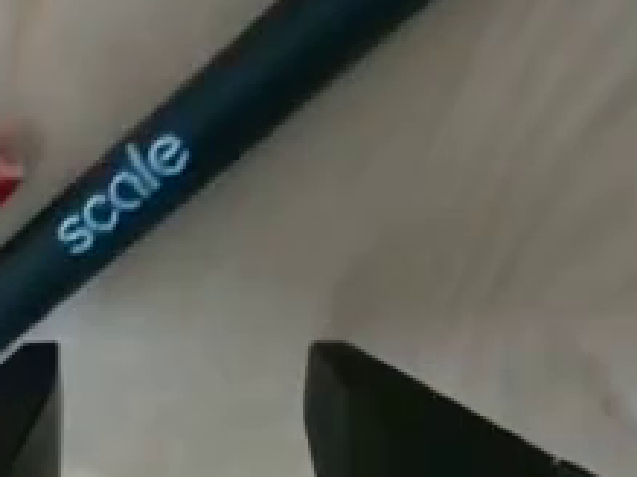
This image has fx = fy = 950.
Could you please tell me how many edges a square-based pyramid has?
Eight edges.

How far is the black pen @ (184, 158) from where the picture was taken in cm?
10

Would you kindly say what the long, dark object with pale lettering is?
It looks like a pen or a similar slim rod, with the word "scale" printed on it.

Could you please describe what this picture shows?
A close-up view shows a slim, dark, pen-like object printed with "scale" lying across a pale surface, with dark gripper jaws at the bottom and a bit of something red at the left edge.

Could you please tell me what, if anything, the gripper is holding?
The gripper doesn't appear to be holding anything, as the space between its jaws looks empty.

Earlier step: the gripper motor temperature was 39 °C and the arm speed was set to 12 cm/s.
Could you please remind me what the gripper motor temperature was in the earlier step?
The gripper motor temperature was 39 °C.

